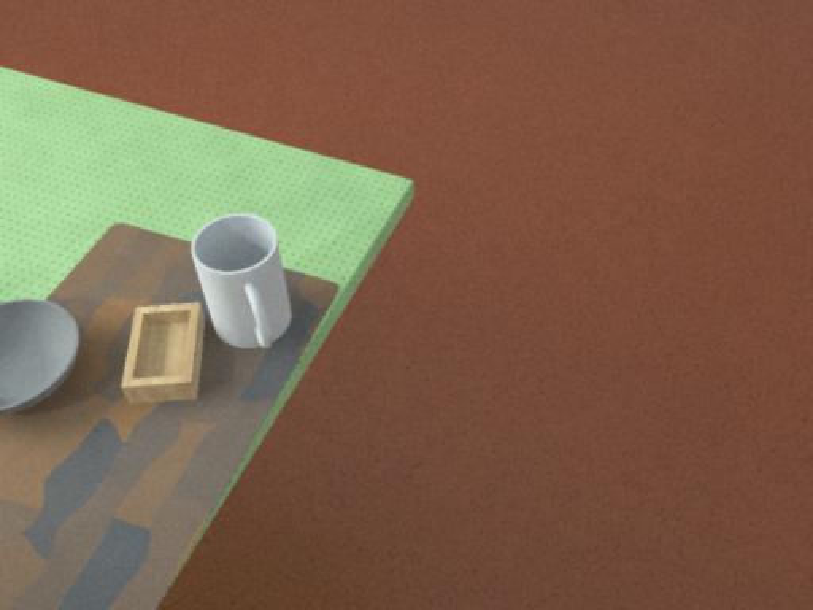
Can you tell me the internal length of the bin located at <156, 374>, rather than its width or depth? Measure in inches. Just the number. 3
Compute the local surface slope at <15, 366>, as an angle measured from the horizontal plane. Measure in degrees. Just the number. 0
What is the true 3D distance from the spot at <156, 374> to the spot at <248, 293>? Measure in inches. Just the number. 5
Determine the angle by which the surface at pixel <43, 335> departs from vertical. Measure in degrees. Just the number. 55
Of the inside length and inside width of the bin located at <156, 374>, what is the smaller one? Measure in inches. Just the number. 2
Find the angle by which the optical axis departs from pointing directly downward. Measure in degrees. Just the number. 40
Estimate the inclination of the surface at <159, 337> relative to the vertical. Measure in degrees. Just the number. 90
